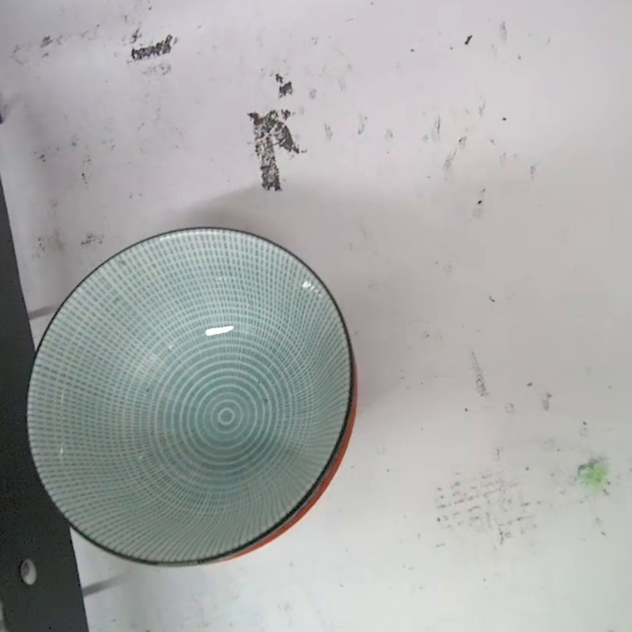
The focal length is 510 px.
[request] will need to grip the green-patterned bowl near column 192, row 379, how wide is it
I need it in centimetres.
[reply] About 11.4 cm
